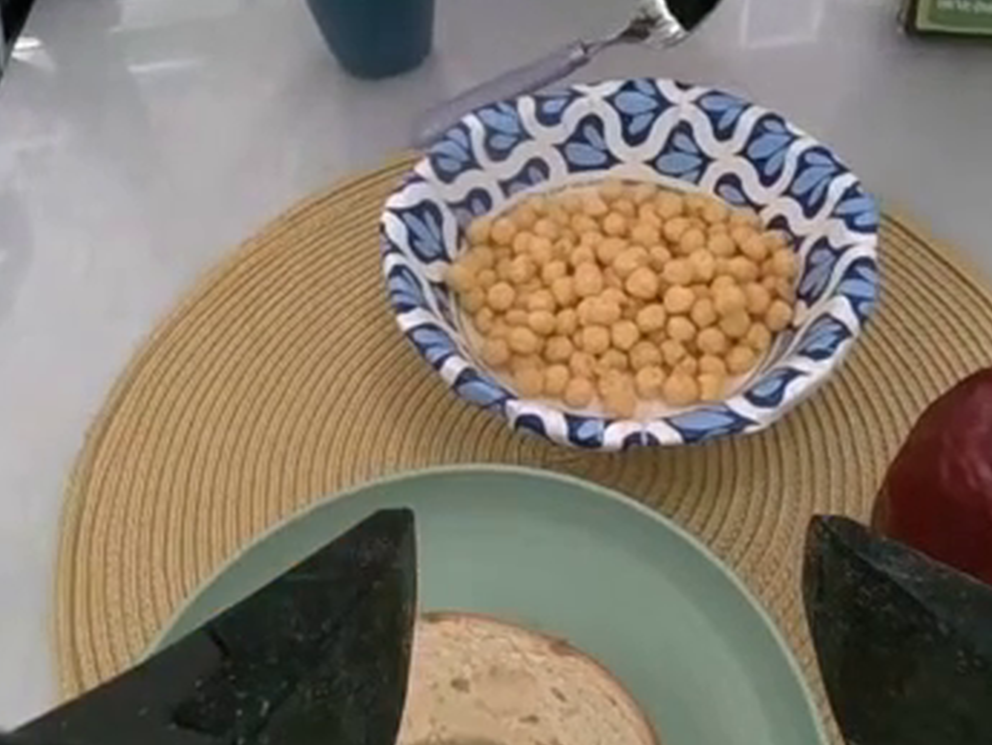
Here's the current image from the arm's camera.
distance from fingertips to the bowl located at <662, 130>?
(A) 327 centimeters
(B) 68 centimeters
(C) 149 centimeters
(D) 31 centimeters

D

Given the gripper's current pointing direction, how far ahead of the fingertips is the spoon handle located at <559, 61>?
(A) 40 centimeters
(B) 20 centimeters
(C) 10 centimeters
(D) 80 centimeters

A

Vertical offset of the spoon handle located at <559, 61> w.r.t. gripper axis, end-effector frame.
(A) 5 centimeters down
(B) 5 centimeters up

B

